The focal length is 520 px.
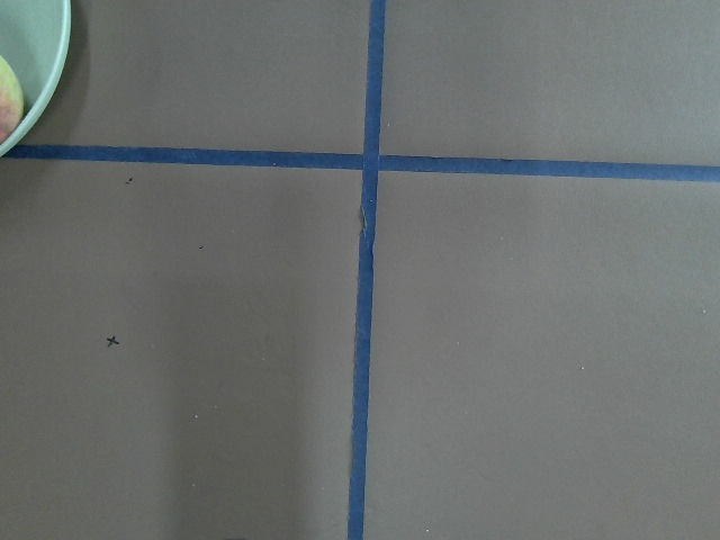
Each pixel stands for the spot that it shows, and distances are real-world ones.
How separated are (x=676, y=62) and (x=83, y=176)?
399mm

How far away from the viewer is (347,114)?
343mm

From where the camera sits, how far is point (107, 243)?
0.345m

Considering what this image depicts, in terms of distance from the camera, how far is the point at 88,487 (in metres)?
0.345

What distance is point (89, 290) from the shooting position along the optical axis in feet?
1.133

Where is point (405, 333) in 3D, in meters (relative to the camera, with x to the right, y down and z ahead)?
(0.029, 0.043, 0.342)

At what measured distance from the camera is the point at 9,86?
1.004ft

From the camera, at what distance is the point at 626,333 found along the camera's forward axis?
0.340m

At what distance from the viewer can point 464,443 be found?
13.43 inches

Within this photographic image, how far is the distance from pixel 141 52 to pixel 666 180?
357 mm

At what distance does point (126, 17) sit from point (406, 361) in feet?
0.968

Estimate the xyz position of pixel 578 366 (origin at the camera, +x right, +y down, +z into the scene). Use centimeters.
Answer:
(14.2, 6.4, 34.0)

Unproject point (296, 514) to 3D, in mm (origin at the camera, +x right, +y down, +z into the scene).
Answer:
(-43, 162, 342)

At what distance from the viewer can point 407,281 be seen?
34.2 centimetres

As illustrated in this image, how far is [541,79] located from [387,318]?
187mm

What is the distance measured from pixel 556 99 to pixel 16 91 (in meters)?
0.336

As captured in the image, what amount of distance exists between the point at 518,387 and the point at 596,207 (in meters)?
0.129

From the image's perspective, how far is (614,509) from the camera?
339 millimetres
